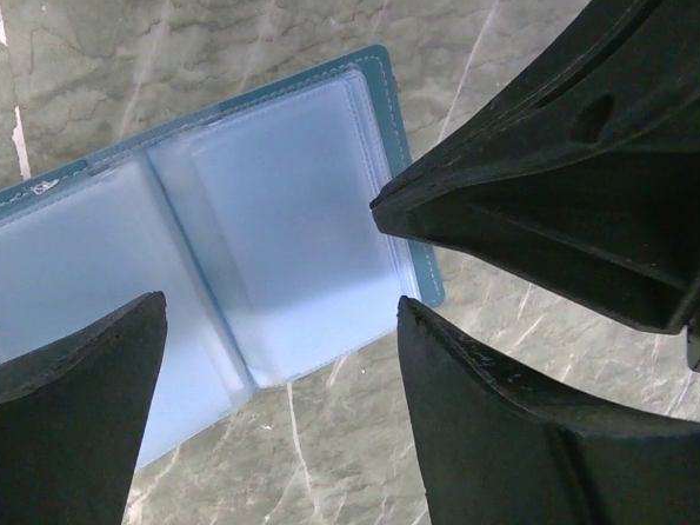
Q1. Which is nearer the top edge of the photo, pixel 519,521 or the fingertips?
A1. The fingertips are nearer the top of the photo than pixel 519,521.

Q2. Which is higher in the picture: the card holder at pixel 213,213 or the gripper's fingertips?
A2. The card holder at pixel 213,213 is higher in the picture.

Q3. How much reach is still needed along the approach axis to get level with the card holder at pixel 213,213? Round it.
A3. Projected onto the approach axis, the distance from the fingertips to the card holder at pixel 213,213 comes to 0.03 m.

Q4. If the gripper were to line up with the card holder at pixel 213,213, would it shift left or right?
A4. In this image, the card holder at pixel 213,213 sits on the gripper's left.

